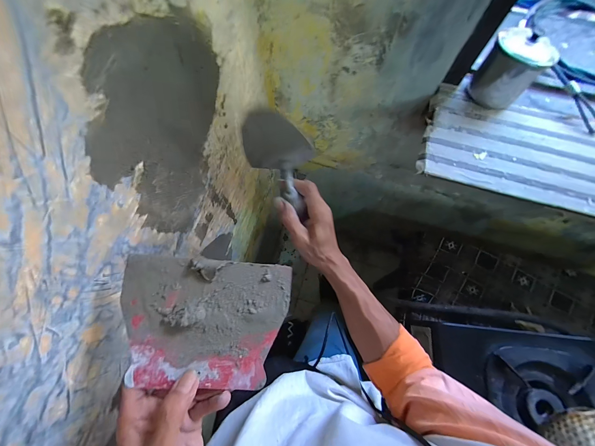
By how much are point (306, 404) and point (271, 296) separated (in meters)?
0.234

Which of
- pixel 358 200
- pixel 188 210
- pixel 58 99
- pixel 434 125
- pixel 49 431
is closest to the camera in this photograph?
pixel 58 99

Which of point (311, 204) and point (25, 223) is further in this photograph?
point (311, 204)

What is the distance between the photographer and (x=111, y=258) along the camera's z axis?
0.301m

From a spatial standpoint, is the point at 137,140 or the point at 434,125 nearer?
the point at 137,140

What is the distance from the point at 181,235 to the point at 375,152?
601mm

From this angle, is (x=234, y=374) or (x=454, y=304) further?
(x=454, y=304)

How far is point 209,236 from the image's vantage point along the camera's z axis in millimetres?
547

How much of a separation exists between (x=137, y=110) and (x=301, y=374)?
46.5 centimetres

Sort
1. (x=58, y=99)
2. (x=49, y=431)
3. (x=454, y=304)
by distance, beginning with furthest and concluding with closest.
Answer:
(x=454, y=304), (x=49, y=431), (x=58, y=99)

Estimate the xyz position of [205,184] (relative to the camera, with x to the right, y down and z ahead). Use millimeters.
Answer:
(-170, -71, 473)

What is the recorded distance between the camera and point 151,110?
0.976 ft

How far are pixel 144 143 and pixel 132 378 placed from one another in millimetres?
257

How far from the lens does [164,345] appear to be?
26.4cm

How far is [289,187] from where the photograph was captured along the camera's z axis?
38.1 cm

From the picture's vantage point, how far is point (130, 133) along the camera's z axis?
0.919 ft

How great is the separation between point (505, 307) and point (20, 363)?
0.917 m

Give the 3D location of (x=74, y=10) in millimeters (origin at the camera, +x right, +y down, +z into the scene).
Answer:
(-172, -164, 197)

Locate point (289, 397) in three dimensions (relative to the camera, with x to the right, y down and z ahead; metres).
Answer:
(-0.013, 0.284, 0.413)

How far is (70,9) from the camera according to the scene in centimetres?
19.4

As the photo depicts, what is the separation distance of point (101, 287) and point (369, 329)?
376 mm

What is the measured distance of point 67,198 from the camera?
0.759 ft

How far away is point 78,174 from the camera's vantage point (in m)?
0.235
